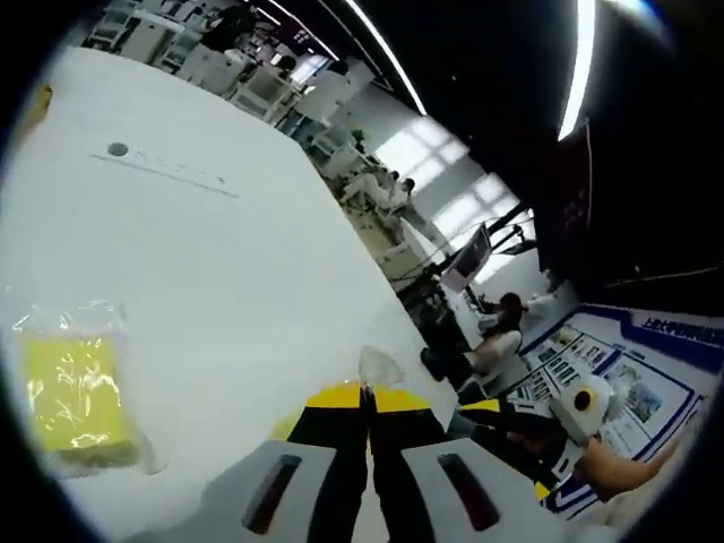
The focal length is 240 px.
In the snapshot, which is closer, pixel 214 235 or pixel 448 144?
pixel 214 235

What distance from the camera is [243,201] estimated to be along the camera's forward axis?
1.241ft

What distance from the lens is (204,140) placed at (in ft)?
1.220

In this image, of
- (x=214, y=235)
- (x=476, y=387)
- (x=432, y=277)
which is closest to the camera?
(x=214, y=235)

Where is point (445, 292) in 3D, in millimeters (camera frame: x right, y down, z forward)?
(244, 65, 724)

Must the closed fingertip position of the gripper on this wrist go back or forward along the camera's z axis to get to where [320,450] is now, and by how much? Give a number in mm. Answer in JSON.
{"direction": "back", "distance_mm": 72}

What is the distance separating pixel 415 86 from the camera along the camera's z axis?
3944 millimetres

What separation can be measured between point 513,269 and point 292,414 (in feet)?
15.414

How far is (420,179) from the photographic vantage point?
4.719 metres

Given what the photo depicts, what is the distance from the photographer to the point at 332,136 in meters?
3.349

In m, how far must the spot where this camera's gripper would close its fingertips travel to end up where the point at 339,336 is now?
0.253

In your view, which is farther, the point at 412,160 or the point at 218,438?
the point at 412,160

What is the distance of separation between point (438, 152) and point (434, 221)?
5.236 ft

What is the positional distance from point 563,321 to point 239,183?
471.7 centimetres

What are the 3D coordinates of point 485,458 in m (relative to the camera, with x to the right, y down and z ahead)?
(0.032, 0.051, 0.044)

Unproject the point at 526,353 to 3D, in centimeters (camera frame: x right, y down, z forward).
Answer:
(274.9, 141.4, 330.2)

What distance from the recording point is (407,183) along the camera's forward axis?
12.368 ft

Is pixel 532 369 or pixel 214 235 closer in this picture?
pixel 214 235

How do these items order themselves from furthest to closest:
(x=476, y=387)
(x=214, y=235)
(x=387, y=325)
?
(x=476, y=387) → (x=387, y=325) → (x=214, y=235)

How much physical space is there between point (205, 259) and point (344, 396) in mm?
249

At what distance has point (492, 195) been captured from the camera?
4.191m

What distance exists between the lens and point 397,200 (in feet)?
12.391

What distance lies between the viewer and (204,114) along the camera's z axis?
1.405 feet

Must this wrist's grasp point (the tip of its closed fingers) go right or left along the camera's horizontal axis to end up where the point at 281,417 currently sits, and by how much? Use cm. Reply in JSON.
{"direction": "left", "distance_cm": 8.4}

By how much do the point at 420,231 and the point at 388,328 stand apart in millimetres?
4323

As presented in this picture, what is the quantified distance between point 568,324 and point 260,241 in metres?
4.434

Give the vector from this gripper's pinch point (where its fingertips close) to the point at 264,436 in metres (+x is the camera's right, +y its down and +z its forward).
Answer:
(-0.093, 0.102, 0.045)
